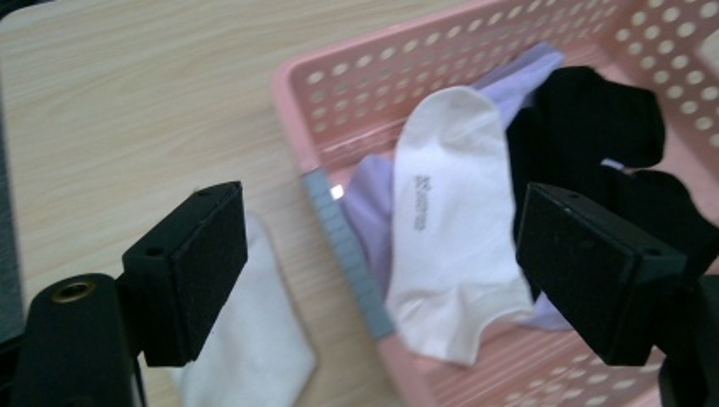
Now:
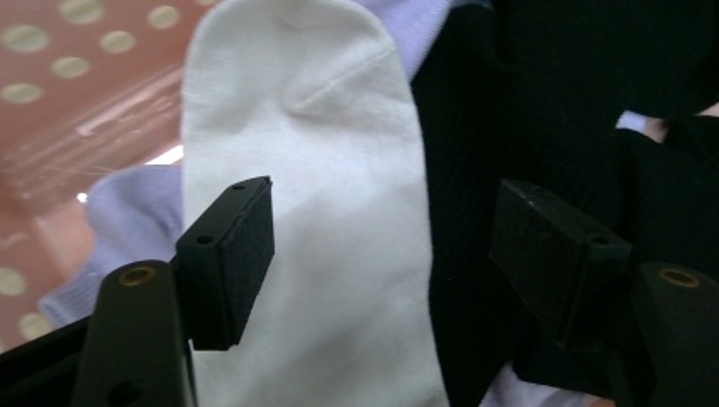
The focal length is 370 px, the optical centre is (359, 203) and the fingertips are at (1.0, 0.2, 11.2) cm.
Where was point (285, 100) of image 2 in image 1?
[444, 137]
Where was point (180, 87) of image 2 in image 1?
[403, 125]
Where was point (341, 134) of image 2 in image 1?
[468, 155]
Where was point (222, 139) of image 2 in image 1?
[412, 152]
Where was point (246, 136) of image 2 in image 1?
[422, 152]
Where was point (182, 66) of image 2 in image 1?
[404, 117]
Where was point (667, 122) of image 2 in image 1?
[636, 171]
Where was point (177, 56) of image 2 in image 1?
[399, 113]
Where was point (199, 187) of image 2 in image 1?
[401, 172]
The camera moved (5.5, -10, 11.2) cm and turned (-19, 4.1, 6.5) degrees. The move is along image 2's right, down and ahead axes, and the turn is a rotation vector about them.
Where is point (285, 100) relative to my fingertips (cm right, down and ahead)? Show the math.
Same point in image 1: (444, 137)
Lens distortion: small
With the camera's turn undone = (444, 137) rotated by (19, -4.1, -6.5) degrees = (409, -10)
Shift in x = 409 - 285 = 124 px
Pixels from centre = 409 - 359 = 50 px
Depth = (focal length · move right - pixels from centre · move ahead) / shift = (370 · 5.5 - 50 · 11.2) / 124 = (2035 - 560) / 124 = 1475 / 124 = 11.9 cm
Right of the camera = (x - centre x) · depth / focal length = (285 - 359) · 11.9 / 370 = -2.4 cm
Down from the camera = (y - centre y) · depth / focal length = (100 - 203) · 11.9 / 370 = -3.3 cm
From the fingertips = (right, down, depth) - fingertips = (-2.4, -3.3, 11.9) - (1.0, 0.2, 11.2) = (-3.4, -3.5, 0.7) cm
Between the fingers? no
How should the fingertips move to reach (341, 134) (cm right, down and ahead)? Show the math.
Same point in image 1: (468, 155)
Lens distortion: small
With the camera's turn undone = (468, 155) rotated by (19, -4.1, -6.5) degrees = (436, 10)
Shift in y = 10 - 134 = -124 px
Pixels from centre = 10 - 203 = -193 px
Depth = (focal length · move down - pixels from centre · move ahead) / shift = (370 · (-10) - (-193) · 11.2) / (-124) = (-3700 - (-2161.6)) / (-124) = -1538.4 / (-124) = 12.4 cm
Right of the camera = (x - centre x) · depth / focal length = (341 - 359) · 12.4 / 370 = -0.6 cm
Down from the camera = (y - centre y) · depth / focal length = (134 - 203) · 12.4 / 370 = -2.3 cm
From the fingertips = (right, down, depth) - fingertips = (-0.6, -2.3, 12.4) - (1.0, 0.2, 11.2) = (-1.6, -2.5, 1.2) cm
Between the fingers? no
